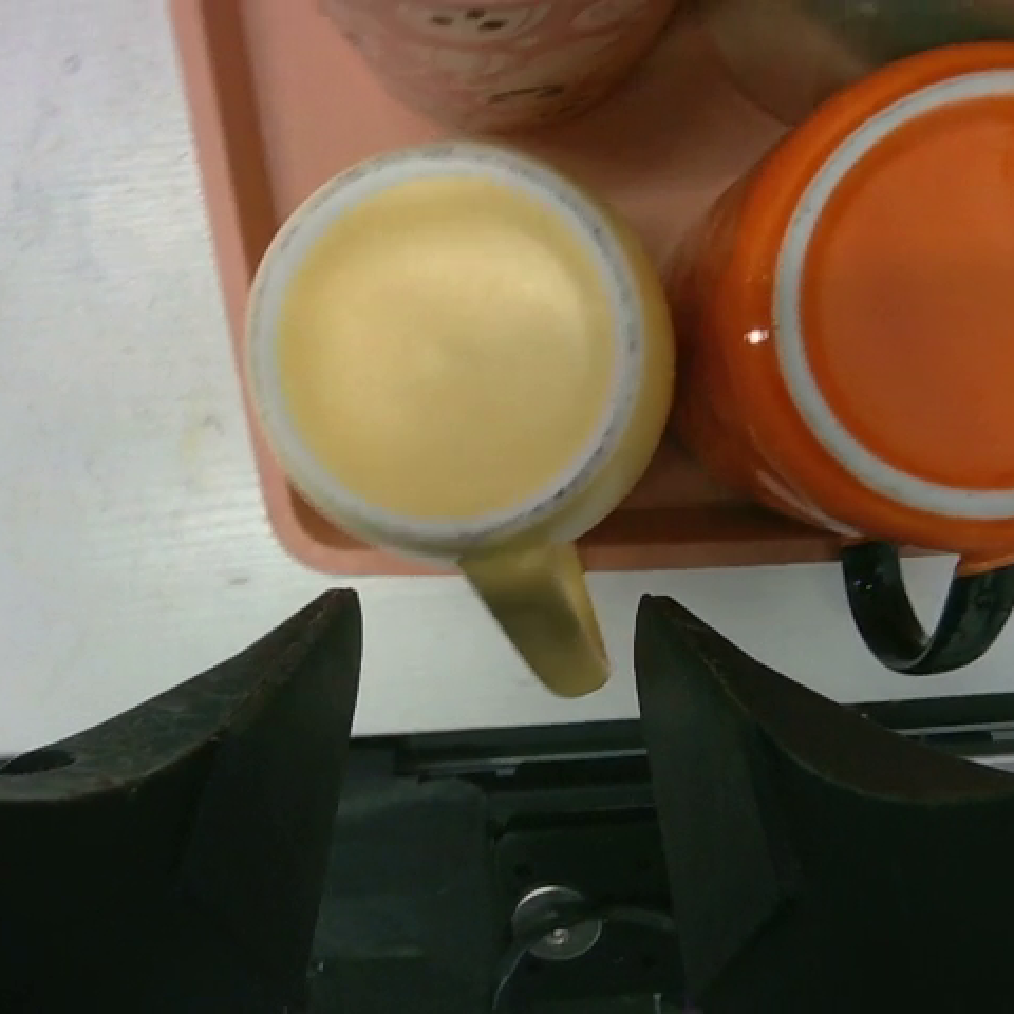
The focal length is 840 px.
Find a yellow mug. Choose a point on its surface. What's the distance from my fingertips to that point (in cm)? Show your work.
Where the fingertips would meet: at (496, 609), depth ≈ 14.9 cm
Yellow mug: at (459, 332), depth ≈ 11.3 cm
Forward = object depth − fingertip depth = 11.3 − 14.9 = -3.6 cm
Right of the fingertips ≈ -0.4 cm
Down from the fingertips ≈ -4.2 cm
Total distance = √(forward² + right² + down²) = √((-3.6)² + (-0.4)² + (-4.2)²) = 5.5 cm
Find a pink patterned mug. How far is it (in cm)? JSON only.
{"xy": [505, 64], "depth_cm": 13.9}
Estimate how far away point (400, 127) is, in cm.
20.9
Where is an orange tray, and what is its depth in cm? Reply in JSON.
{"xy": [290, 110], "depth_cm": 20.7}
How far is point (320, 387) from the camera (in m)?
0.115
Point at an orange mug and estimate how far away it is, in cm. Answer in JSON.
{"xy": [932, 305], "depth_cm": 12.8}
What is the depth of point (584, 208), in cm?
11.2
